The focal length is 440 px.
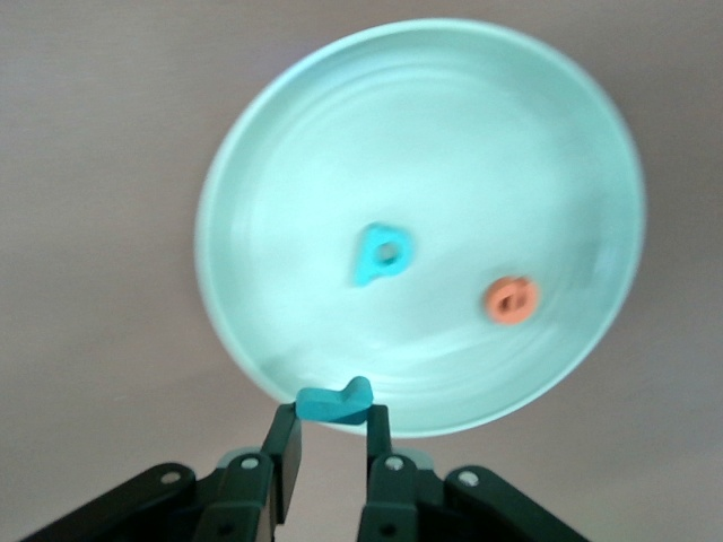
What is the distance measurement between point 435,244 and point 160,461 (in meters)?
0.216

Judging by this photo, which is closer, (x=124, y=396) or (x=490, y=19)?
(x=490, y=19)

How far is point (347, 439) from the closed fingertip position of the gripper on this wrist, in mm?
116

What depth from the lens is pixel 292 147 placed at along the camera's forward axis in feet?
0.629

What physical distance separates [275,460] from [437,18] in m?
0.179

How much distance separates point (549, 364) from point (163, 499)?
193mm

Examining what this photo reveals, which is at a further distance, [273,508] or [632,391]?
[632,391]

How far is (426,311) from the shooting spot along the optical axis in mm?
232

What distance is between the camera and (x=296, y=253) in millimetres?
214

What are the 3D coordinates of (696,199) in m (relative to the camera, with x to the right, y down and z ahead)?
(0.167, -0.037, 0.217)

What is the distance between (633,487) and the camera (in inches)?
11.85

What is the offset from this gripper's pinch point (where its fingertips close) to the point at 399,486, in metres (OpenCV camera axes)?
(0.020, -0.007, -0.056)

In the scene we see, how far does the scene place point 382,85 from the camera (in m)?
0.184

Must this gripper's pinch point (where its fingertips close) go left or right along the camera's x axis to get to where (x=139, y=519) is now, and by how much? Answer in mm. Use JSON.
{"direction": "left", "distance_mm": 39}

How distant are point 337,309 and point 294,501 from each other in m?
0.152

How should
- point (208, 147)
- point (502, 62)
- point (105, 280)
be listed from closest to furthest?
point (502, 62) < point (208, 147) < point (105, 280)

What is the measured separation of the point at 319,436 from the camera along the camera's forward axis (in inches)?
10.60

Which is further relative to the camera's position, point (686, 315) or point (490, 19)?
point (686, 315)

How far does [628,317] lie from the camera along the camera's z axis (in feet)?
0.801

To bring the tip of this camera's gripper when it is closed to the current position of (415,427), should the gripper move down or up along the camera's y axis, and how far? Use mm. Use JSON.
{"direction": "down", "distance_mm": 25}

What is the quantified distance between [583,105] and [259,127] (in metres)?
0.132

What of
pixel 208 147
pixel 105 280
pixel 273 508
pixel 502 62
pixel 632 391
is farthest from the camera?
pixel 632 391

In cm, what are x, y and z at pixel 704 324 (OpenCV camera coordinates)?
(19.5, 3.0, 24.8)

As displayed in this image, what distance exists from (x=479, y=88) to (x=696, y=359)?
0.211 m

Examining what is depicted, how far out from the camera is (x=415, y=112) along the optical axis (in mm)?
191

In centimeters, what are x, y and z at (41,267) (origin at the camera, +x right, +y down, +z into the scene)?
(-16.1, -0.3, 21.6)

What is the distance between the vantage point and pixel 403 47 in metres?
0.169
